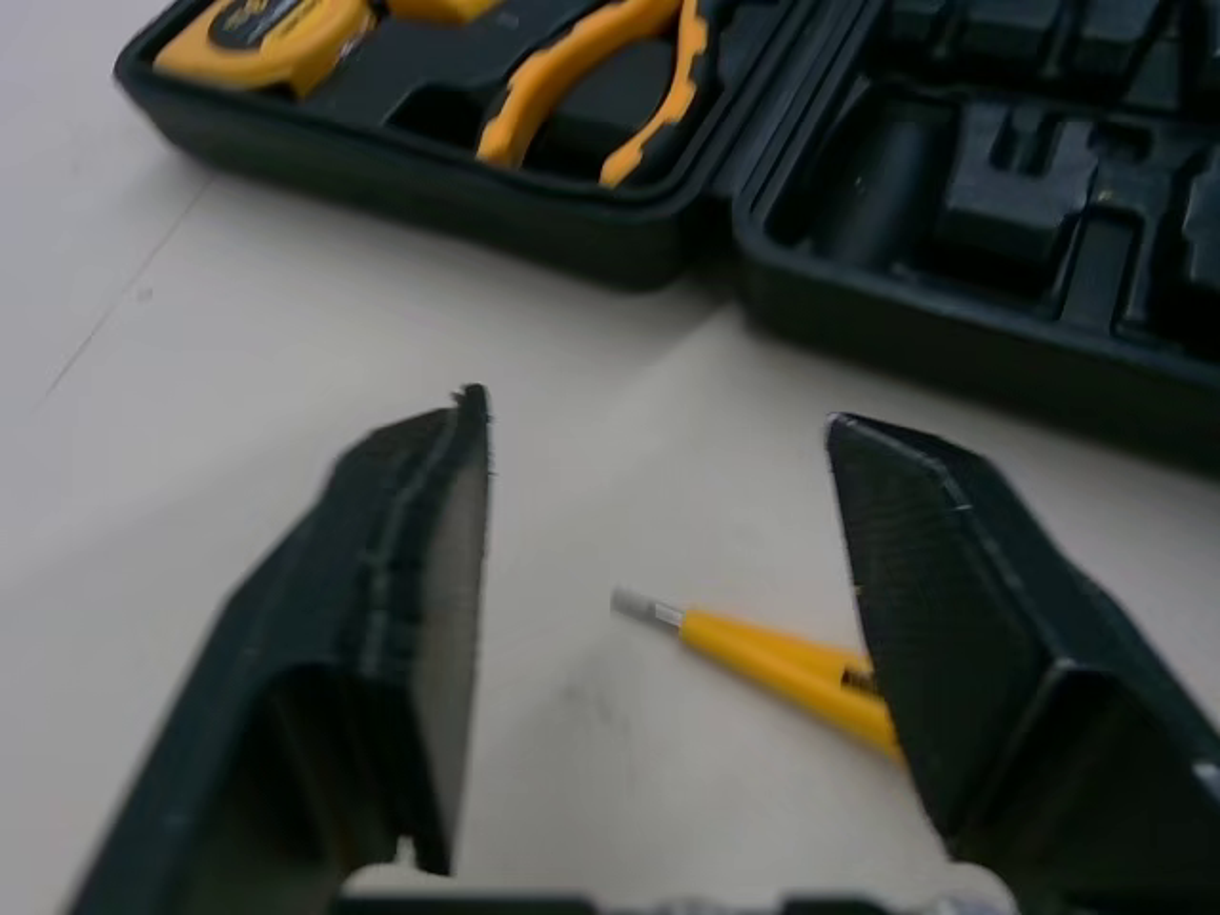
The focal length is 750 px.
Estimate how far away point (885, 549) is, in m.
0.083
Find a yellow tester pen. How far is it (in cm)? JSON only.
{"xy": [824, 677], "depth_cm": 13.9}
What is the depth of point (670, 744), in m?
0.140
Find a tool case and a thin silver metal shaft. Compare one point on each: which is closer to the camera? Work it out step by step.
Tool case: pixel (959, 195), depth ≈ 17.6 cm
Thin silver metal shaft: pixel (637, 605), depth ≈ 15.3 cm
Comparison: 15.3 < 17.6
Closer to the camera: thin silver metal shaft
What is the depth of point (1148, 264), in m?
0.169
